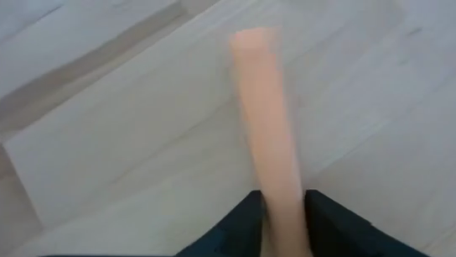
What's the straight-line gap from fingertip to the orange-tan handle near (268, 133)? A rough figure will do.
~3 centimeters
